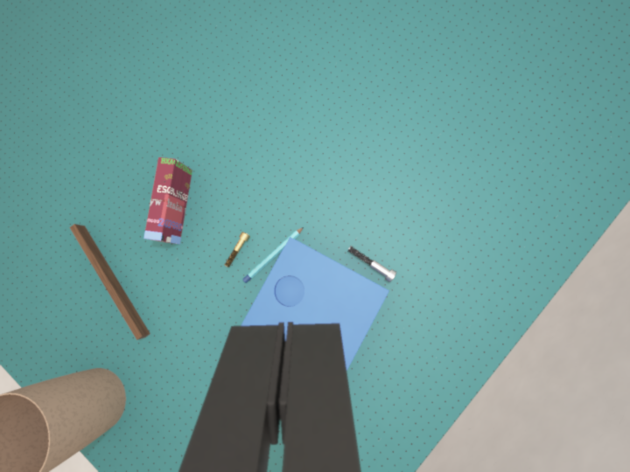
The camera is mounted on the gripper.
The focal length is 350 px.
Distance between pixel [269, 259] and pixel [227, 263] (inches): 2.1
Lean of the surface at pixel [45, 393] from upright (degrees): 1
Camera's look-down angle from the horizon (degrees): 81
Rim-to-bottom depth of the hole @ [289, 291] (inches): 0.3
